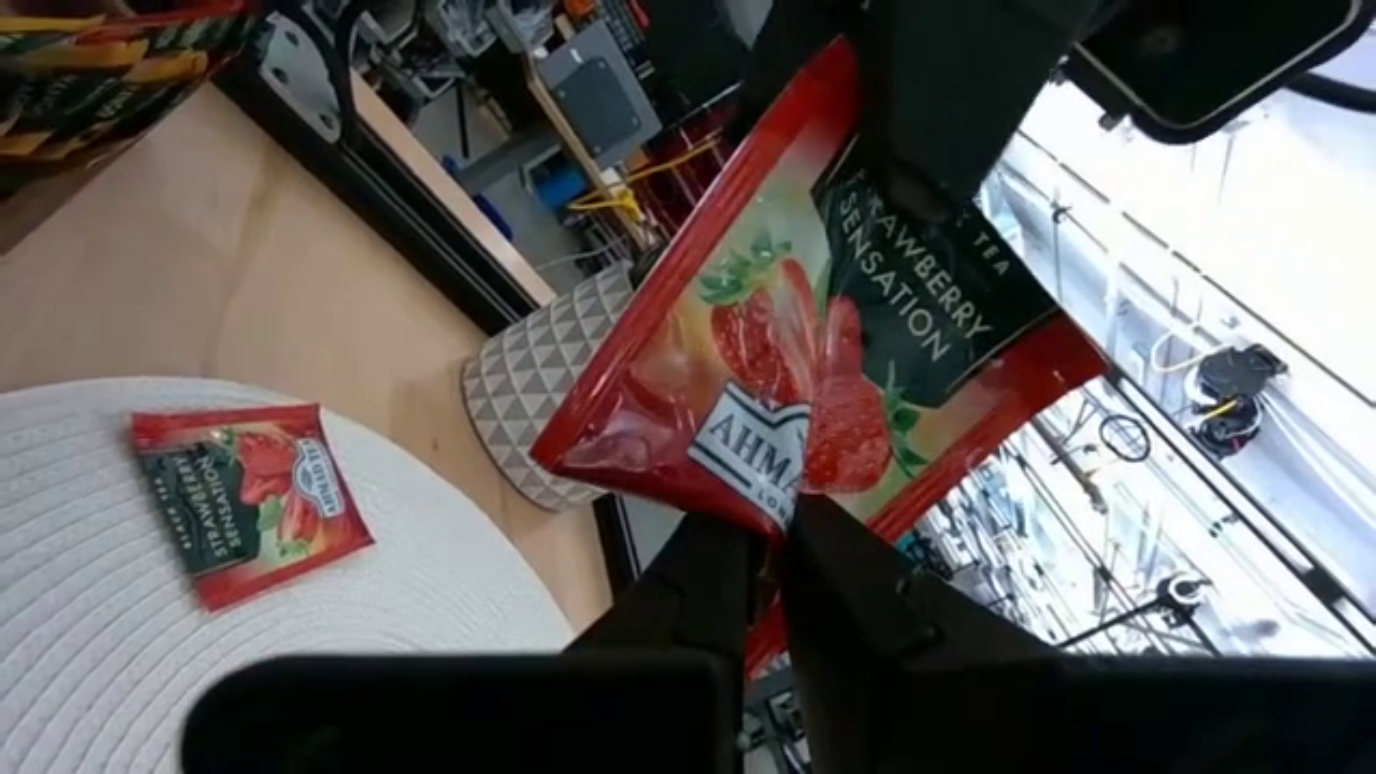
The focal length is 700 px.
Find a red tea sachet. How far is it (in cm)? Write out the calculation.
Location: (254, 502)
Opposite edges: (219, 412), (287, 579)
Size in the image = sqrt((287 - 219)**2 + (579 - 412)**2) = 180 px
Actual size ~ 6.3 cm
Depth = focal length * actual size / size in the image = 700 * 6.3 / 180 = 24.5 cm
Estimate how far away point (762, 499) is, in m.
0.091
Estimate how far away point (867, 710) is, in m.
0.063
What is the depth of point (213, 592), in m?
0.210
